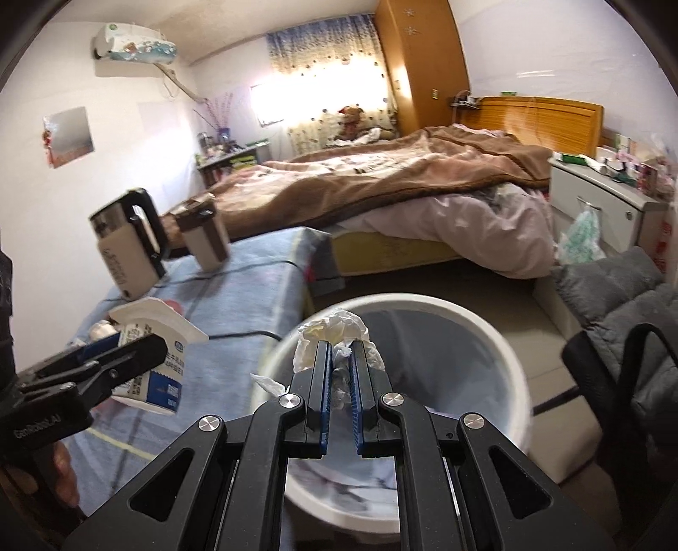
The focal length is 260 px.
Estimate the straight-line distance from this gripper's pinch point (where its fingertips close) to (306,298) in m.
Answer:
0.311

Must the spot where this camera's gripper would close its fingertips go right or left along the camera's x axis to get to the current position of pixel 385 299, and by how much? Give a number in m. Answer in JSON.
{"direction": "right", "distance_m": 0.054}

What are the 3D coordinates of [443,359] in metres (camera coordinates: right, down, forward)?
(0.125, 0.087, 0.281)

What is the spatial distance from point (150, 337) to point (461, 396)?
0.977 ft

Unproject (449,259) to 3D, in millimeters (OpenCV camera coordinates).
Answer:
(374, -85, 814)

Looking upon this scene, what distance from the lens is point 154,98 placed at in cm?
148.0

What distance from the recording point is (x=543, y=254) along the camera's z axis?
0.648 meters

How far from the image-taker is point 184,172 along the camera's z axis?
6.947ft

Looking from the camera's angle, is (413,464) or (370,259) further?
(370,259)

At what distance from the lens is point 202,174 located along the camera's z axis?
2419mm

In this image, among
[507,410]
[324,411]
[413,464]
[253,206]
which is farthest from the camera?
[253,206]

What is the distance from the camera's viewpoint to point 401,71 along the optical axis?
1.662 m

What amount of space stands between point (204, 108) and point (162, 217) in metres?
2.271

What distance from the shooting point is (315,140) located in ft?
8.377

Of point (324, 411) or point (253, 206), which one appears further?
point (253, 206)

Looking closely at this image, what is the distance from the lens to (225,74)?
205.9 centimetres

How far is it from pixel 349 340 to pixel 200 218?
1.275ft

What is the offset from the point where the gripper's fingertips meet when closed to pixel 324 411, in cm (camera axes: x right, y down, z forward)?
(-0.5, 0.4, -5.2)

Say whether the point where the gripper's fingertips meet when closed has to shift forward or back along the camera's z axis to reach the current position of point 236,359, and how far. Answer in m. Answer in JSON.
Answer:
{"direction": "forward", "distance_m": 0.134}

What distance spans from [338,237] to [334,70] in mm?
2541

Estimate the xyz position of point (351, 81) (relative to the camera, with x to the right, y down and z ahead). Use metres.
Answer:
(0.152, -2.194, 2.176)

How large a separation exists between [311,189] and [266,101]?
95.41 inches

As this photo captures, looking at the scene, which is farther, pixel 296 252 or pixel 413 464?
pixel 296 252

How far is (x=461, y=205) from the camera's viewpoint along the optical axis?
2.291ft

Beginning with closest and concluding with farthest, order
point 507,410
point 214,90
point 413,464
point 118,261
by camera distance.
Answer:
point 413,464 → point 507,410 → point 118,261 → point 214,90

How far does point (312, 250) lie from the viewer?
534 mm

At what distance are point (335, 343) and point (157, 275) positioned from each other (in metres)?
0.552
